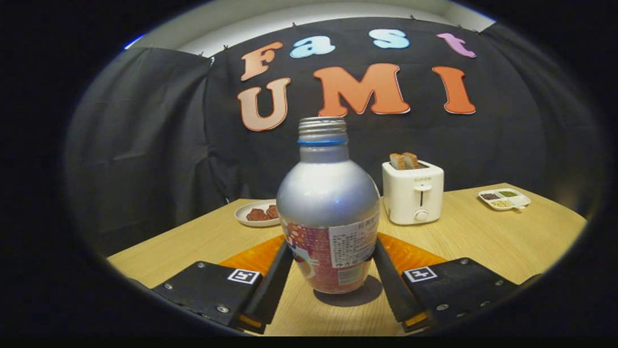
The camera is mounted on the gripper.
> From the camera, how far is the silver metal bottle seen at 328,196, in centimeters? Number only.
9.7
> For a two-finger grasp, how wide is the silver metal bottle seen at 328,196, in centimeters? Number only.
6.2
